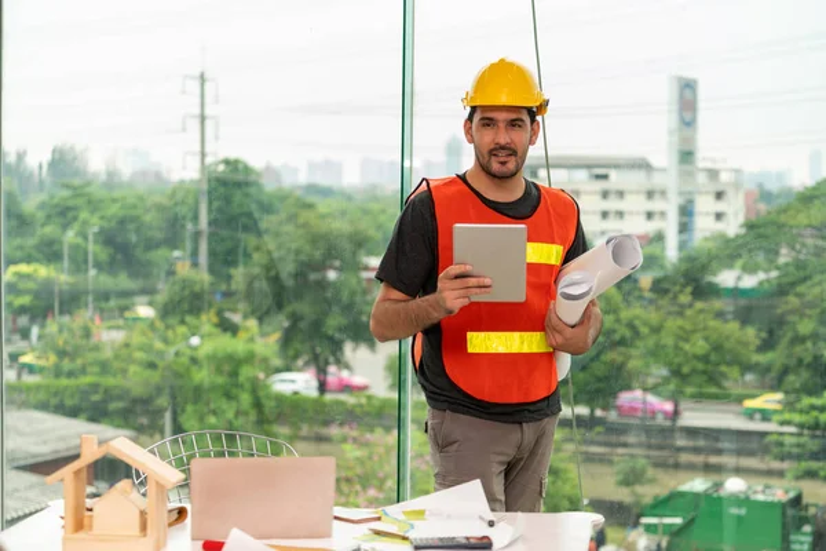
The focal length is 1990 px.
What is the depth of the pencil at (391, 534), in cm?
516.6
